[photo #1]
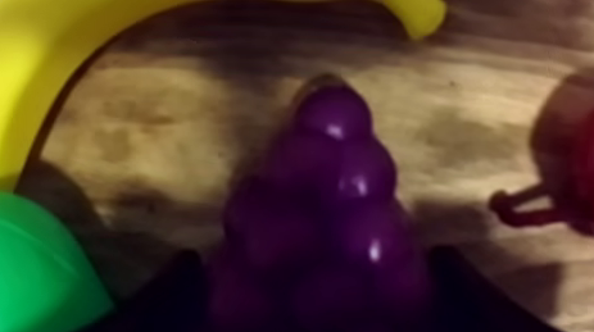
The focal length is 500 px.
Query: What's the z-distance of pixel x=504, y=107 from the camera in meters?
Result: 0.126
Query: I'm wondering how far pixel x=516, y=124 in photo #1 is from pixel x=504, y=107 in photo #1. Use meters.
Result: 0.006
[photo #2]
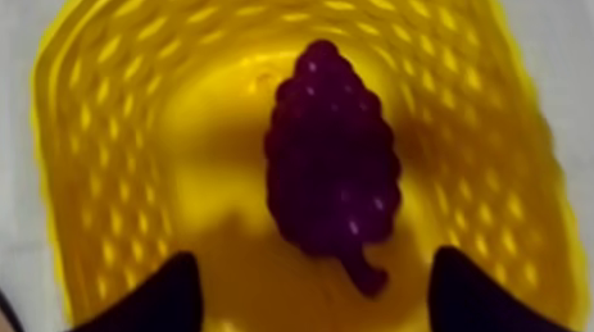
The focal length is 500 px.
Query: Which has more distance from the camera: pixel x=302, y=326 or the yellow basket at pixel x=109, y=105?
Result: pixel x=302, y=326
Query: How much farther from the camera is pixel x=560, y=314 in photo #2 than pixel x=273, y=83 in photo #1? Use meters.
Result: 0.020
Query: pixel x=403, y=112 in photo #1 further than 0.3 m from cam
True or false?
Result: False.
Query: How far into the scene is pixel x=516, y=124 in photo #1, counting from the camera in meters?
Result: 0.126
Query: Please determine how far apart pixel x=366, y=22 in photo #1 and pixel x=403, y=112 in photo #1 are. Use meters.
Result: 0.026
